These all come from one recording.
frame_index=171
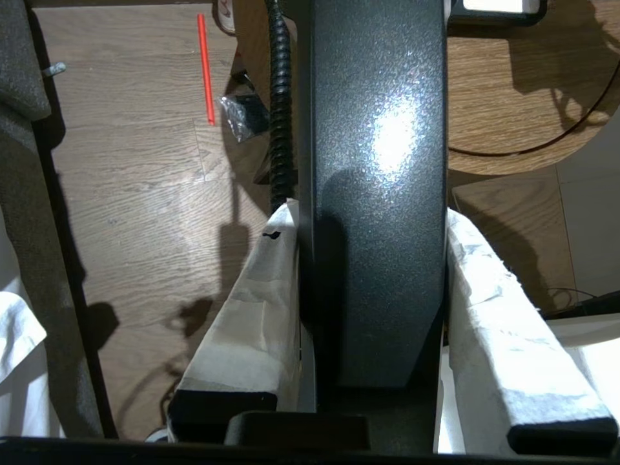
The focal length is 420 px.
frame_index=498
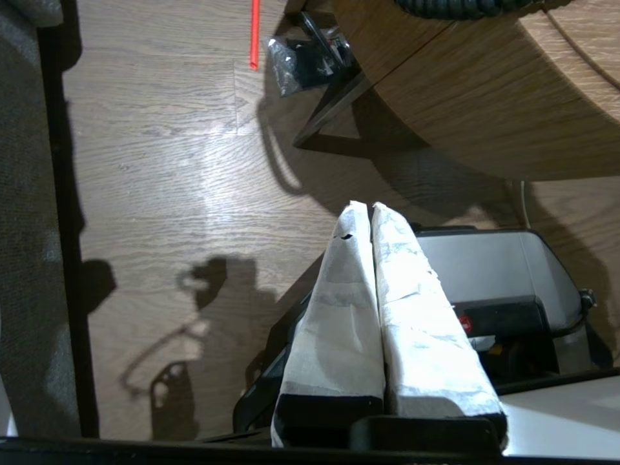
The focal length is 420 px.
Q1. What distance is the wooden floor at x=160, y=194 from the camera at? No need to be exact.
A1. 28 inches

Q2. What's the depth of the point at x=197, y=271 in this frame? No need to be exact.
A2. 29 inches

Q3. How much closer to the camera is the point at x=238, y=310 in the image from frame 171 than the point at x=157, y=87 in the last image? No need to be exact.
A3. 25 inches

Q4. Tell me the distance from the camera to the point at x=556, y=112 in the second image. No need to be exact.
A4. 8 inches

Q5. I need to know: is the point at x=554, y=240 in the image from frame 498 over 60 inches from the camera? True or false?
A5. false

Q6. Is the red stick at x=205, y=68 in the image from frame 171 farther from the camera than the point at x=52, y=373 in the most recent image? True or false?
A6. true

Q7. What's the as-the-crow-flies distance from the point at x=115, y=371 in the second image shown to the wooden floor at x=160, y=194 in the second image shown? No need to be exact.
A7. 12 inches

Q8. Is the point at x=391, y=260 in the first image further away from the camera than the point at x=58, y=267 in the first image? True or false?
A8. false

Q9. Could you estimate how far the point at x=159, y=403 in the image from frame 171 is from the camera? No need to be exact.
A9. 32 inches

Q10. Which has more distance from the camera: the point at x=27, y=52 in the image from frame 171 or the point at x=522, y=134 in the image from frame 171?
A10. the point at x=27, y=52 in the image from frame 171

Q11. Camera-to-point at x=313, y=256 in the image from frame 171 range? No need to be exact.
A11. 4 inches

